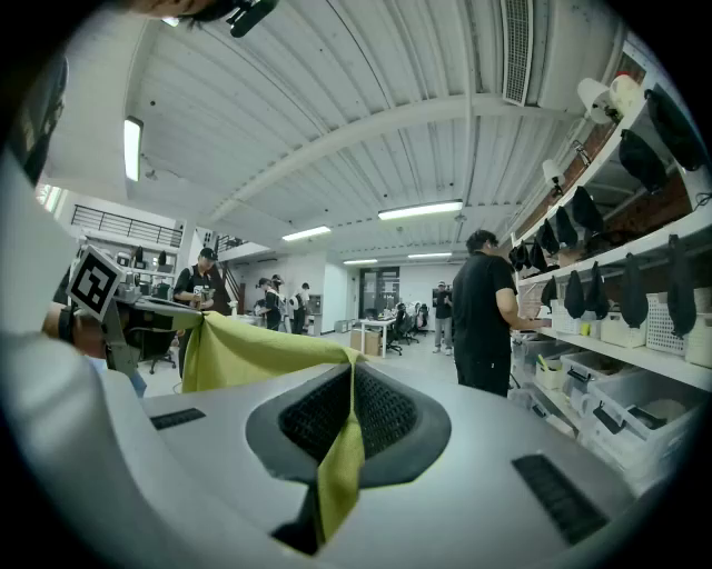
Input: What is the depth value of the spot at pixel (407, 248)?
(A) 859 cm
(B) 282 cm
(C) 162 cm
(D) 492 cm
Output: D
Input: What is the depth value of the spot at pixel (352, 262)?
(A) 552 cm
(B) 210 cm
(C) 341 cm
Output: A
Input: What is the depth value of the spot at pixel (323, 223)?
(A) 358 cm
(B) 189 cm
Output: A
